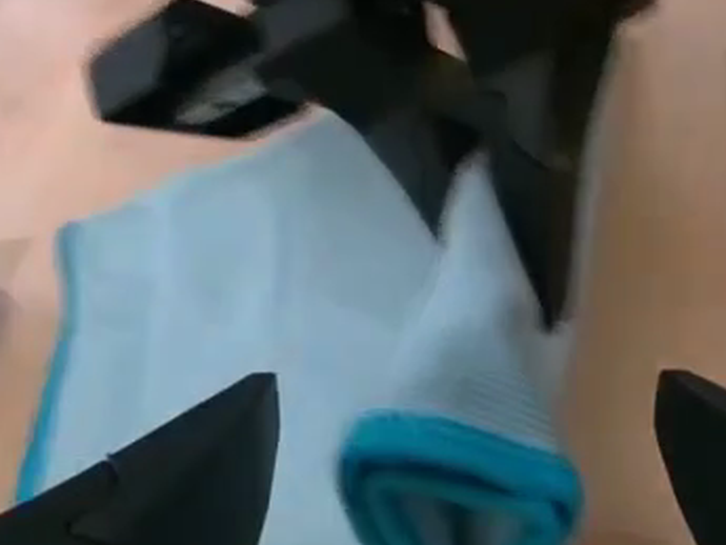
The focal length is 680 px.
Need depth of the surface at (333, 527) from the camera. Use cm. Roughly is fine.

17

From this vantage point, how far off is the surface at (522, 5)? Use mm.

126

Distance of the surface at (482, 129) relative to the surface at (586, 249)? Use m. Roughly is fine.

0.05

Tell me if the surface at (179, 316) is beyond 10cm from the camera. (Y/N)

Y

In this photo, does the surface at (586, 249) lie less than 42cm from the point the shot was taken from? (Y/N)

Y

